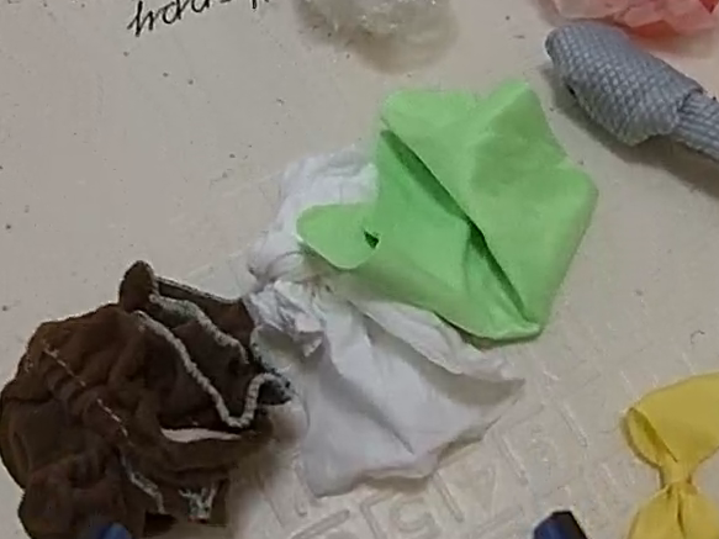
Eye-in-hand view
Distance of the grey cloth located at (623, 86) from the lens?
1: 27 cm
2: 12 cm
1
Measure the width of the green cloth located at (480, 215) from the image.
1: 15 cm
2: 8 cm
2
